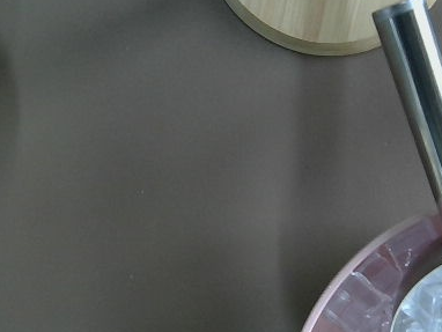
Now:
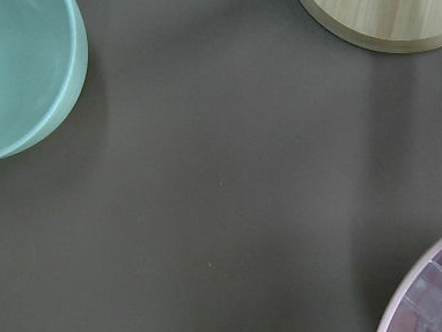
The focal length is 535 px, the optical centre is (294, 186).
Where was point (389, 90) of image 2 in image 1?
[317, 94]
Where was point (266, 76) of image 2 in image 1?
[190, 78]
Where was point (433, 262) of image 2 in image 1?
[355, 273]
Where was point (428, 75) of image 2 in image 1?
[357, 79]
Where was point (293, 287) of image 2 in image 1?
[220, 298]
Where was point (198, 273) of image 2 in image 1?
[119, 286]
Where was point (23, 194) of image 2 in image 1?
out of view
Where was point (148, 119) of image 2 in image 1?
[63, 123]
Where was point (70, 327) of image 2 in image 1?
out of view
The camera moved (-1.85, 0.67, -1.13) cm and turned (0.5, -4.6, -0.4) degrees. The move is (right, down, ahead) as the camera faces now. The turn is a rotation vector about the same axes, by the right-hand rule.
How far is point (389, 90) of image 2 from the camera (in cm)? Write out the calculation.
In image 1: (317, 94)
Lens distortion: small
Without the rotation = (317, 94) rotated by (-0.5, 4.6, 0.4) degrees = (361, 99)
Parallax in x = 361 - 389 = -28 px
Pixels from centre = 361 - 294 = 67 px
Depth = (focal length * move right - pixels from centre * move ahead) / parallax = (535 * (-1.85) - 67 * (-1.13)) / (-28) = (-989.75 - (-75.71)) / (-28) = -914.04 / (-28) = 32.6 cm
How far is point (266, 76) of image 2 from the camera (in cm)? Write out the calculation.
In image 1: (190, 78)
Lens distortion: small
Without the rotation = (190, 78) rotated by (-0.5, 4.6, 0.4) degrees = (235, 84)
Parallax in x = 235 - 266 = -31 px
Pixels from centre = 235 - 294 = -59 px
Depth = (focal length * move right - pixels from centre * move ahead) / parallax = (535 * (-1.85) - (-59) * (-1.13)) / (-31) = (-989.75 - 66.67) / (-31) = -1056.42 / (-31) = 34.1 cm
